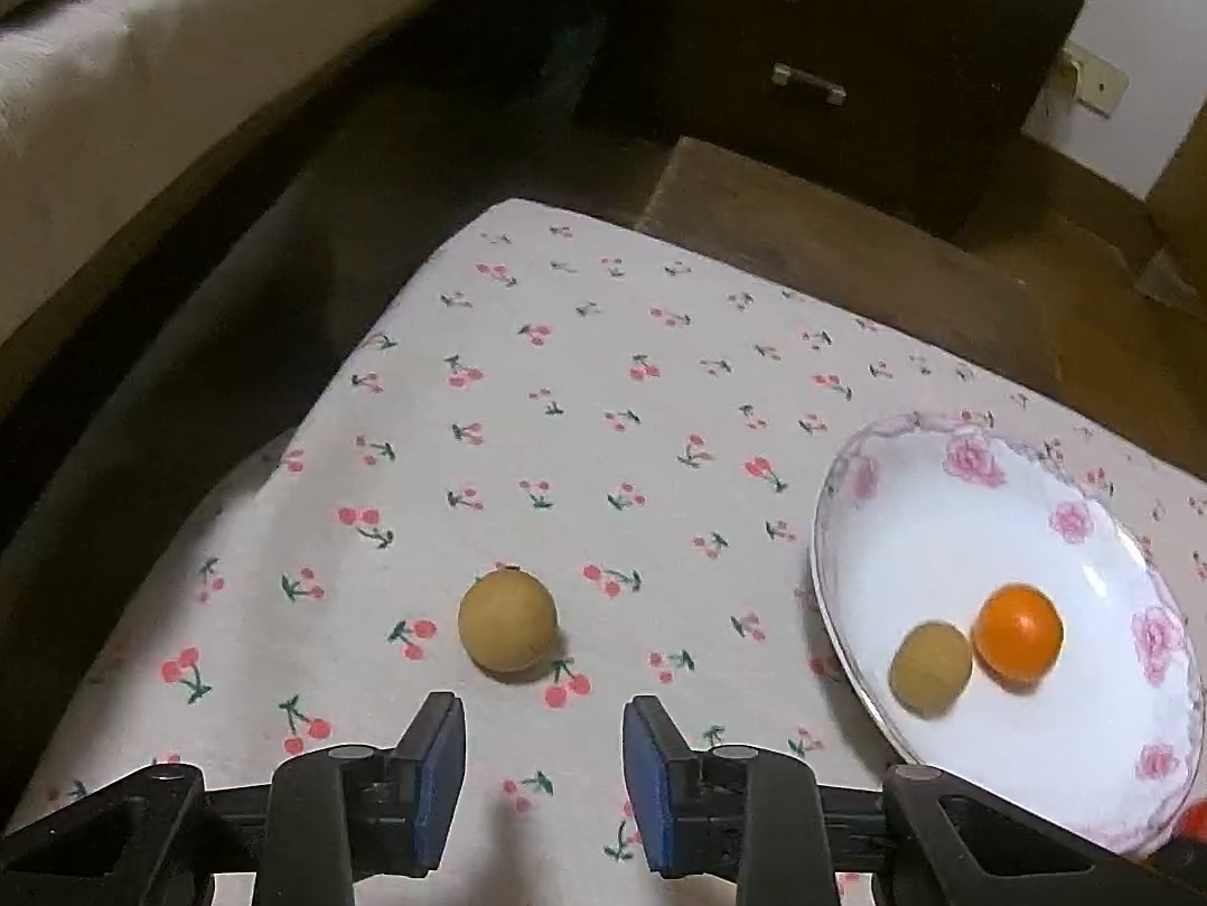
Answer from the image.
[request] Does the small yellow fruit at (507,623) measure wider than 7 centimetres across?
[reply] No.
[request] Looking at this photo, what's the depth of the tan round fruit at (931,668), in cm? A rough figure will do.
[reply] Around 24 centimetres.
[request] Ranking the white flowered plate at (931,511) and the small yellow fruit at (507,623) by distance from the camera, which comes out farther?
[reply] The white flowered plate.
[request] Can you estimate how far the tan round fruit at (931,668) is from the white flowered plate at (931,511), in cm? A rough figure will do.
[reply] Around 9 centimetres.
